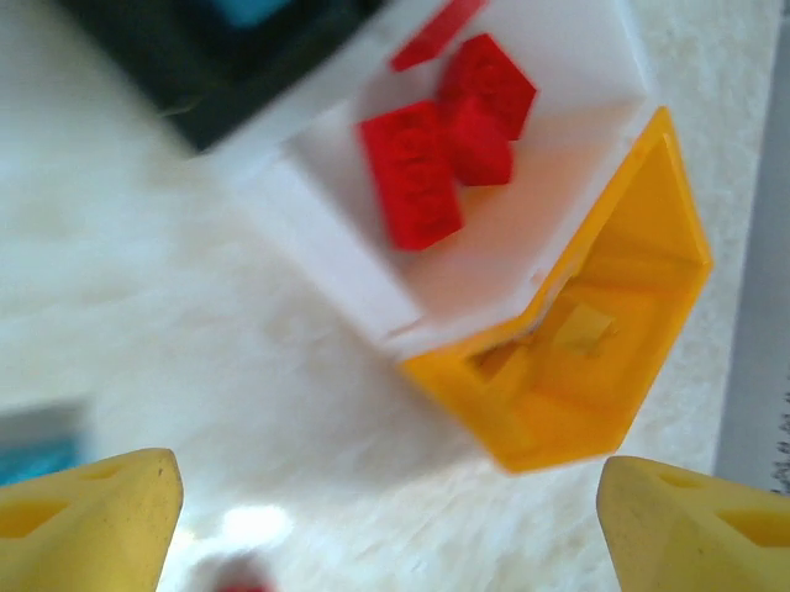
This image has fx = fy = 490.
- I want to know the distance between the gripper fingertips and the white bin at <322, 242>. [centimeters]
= 11
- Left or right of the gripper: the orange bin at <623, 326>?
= right
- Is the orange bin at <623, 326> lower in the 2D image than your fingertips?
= no
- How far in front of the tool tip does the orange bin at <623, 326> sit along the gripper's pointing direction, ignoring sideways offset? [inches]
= 8
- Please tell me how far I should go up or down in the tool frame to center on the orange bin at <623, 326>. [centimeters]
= down 7
